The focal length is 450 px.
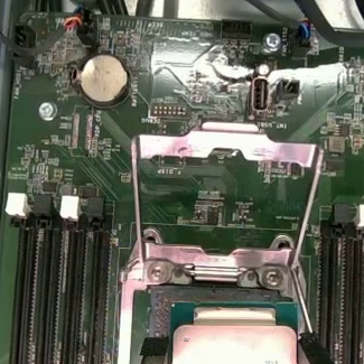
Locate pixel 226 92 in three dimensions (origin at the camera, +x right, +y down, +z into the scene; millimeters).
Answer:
(19, -39, 190)

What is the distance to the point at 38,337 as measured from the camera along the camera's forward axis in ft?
0.604

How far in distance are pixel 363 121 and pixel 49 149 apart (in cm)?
13.5

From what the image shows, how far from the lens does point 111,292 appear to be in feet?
0.605

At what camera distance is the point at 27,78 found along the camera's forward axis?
7.61 inches

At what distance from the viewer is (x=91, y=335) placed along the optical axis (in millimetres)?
184

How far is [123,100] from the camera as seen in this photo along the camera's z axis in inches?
7.53

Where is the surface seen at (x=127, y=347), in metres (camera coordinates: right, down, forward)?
(-0.022, 0.067, 0.183)

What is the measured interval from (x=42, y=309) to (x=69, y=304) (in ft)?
0.035

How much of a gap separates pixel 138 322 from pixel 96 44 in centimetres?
11.8

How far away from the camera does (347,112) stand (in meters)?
0.188

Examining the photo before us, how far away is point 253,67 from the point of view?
19.0 centimetres

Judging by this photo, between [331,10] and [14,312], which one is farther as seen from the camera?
[331,10]

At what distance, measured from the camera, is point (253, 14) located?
20.5 centimetres

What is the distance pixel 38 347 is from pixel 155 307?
52mm
